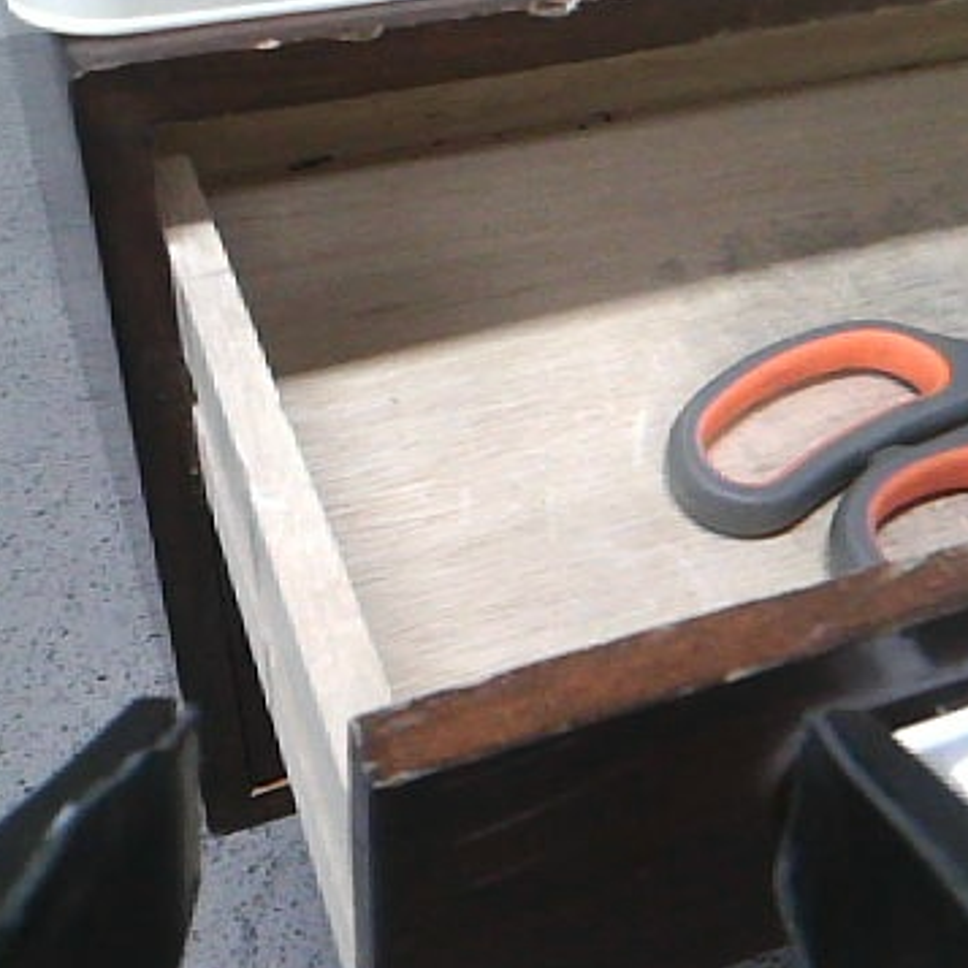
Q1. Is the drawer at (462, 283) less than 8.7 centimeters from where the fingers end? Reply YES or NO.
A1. NO

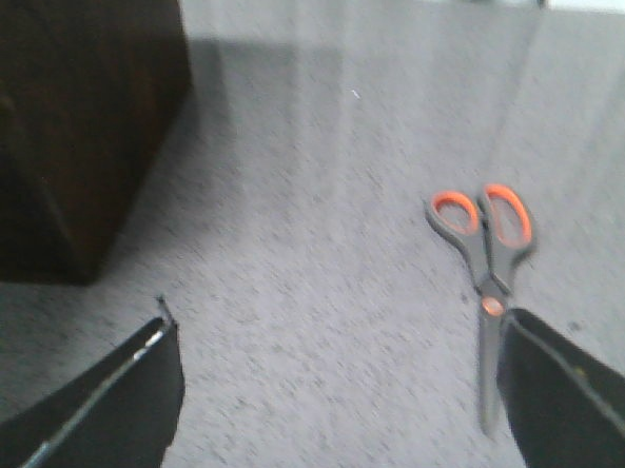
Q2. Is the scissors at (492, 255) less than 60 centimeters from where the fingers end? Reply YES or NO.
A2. YES

